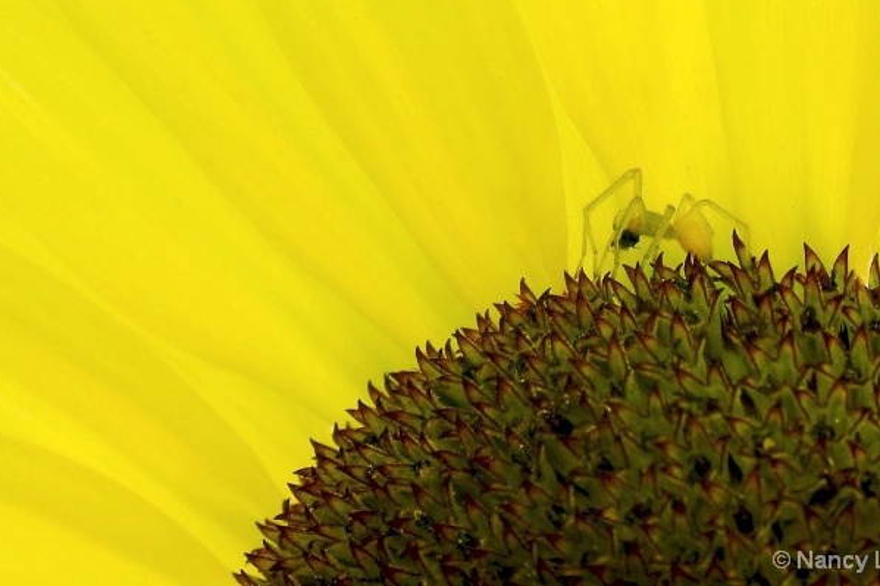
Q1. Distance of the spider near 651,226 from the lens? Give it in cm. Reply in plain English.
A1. I'd estimate 21.2 centimetres.

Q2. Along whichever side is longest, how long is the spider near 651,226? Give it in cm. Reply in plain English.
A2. 1.4 centimetres end to end.

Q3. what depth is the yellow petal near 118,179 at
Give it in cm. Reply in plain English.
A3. Maybe 20.9 centimetres.

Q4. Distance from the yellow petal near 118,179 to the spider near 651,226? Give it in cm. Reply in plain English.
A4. Roughly 4.6 centimetres.

